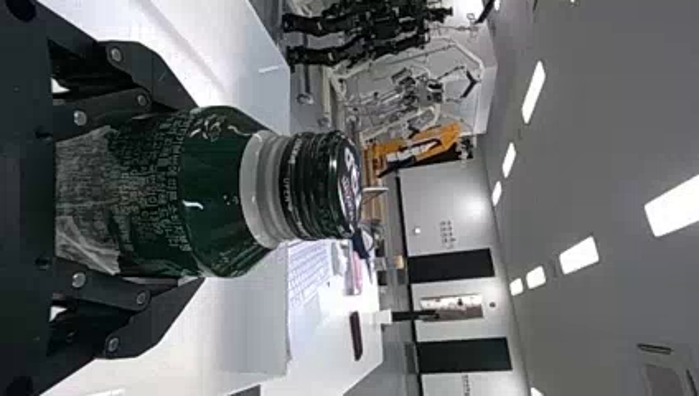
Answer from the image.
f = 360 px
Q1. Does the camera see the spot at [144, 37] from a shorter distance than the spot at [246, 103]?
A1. Yes

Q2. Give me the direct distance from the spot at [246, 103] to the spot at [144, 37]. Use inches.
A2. Approximately 6 in

